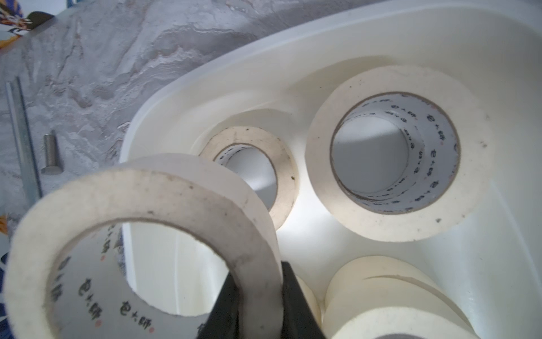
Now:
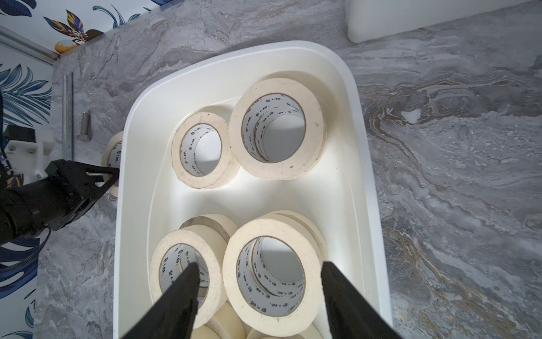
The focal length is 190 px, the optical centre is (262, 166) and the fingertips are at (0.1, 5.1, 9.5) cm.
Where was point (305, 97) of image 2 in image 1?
[453, 97]
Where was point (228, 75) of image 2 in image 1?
[284, 65]
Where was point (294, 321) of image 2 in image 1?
out of view
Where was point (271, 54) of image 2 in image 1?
[379, 21]
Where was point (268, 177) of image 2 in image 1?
[392, 238]
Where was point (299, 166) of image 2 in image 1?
[455, 219]
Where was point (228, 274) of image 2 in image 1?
out of view
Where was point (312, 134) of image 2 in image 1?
[475, 162]
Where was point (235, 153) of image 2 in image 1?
[319, 195]
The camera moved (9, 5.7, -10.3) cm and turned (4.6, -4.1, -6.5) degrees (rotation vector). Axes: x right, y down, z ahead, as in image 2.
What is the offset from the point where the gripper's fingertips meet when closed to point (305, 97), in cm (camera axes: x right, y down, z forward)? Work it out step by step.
In image 1: (453, 97)
Lens distortion: small
Without the rotation = (453, 97) rotated by (-4.6, 4.1, 6.5) degrees = (484, 133)
Disparity in x = 484 - 305 = 179 px
Pixels from centre = 484 - 262 = 222 px
Depth = (focal length * move right - pixels from centre * move ahead) / disparity = (190 * 9 - 222 * (-10.3)) / 179 = (1710 - (-2286.6)) / 179 = 3996.6 / 179 = 22.3 cm
Right of the camera: about 5.0 cm
Down from the camera: about -7.5 cm
Offset = (right, down, depth) - fingertips = (5.0, -7.5, 22.3) - (0.1, 5.1, 9.5) = (4.9, -12.6, 12.8) cm
Is that point where the fingertips would close? no
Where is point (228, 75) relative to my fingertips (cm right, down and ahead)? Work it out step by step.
In image 1: (284, 65)
Lens distortion: small
Without the rotation = (284, 65) rotated by (-4.6, 4.1, 6.5) degrees = (307, 86)
Disparity in x = 307 - 228 = 79 px
Pixels from centre = 307 - 262 = 45 px
Depth = (focal length * move right - pixels from centre * move ahead) / disparity = (190 * 9 - 45 * (-10.3)) / 79 = (1710 - (-463.5)) / 79 = 2173.5 / 79 = 27.5 cm
Right of the camera: about -4.9 cm
Down from the camera: about -12.2 cm
Offset = (right, down, depth) - fingertips = (-4.9, -12.2, 27.5) - (0.1, 5.1, 9.5) = (-5.0, -17.3, 18.0) cm
Is that point where the fingertips would close? no
